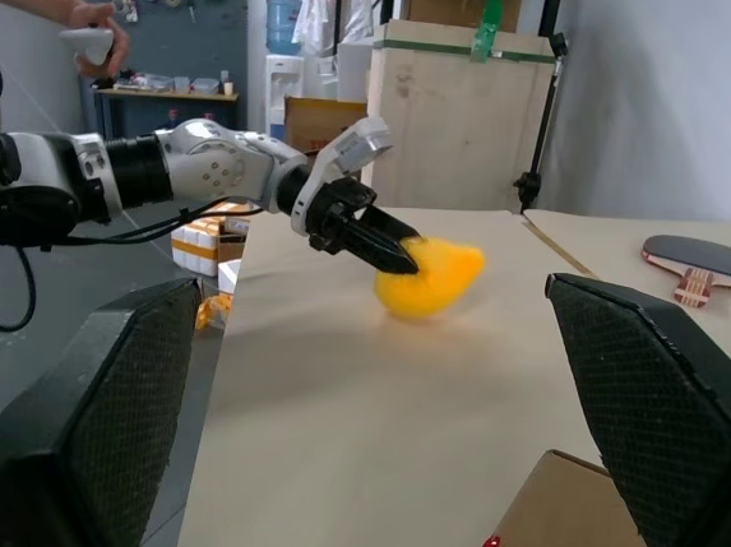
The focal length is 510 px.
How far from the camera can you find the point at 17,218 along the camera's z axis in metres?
0.333

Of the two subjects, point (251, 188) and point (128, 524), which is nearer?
point (128, 524)

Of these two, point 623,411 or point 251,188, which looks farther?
point 251,188

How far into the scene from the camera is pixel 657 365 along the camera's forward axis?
7.0cm

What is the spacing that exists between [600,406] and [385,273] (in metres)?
0.328

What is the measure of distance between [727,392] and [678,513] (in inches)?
0.68

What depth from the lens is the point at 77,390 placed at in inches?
2.33

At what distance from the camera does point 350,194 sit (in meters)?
0.409

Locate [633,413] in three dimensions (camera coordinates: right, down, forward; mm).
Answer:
(39, 21, 74)

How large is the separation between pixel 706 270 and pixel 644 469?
0.628 meters

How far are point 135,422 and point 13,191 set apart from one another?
0.331 metres

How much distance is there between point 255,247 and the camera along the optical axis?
0.587 metres

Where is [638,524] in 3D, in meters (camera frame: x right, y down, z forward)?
(0.040, 0.037, 0.074)

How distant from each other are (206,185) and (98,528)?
37.4 cm

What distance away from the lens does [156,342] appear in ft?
0.253

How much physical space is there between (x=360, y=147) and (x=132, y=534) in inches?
13.95

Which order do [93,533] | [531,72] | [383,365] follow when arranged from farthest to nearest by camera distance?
[531,72] > [383,365] > [93,533]

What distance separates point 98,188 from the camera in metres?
0.365

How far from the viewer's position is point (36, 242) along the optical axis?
355mm

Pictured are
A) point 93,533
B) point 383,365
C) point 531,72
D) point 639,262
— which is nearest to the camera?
point 93,533

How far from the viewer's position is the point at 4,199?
1.059 feet

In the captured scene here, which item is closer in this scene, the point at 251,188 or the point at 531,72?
the point at 251,188

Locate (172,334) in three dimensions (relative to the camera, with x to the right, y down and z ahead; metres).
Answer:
(-0.033, 0.010, 0.084)
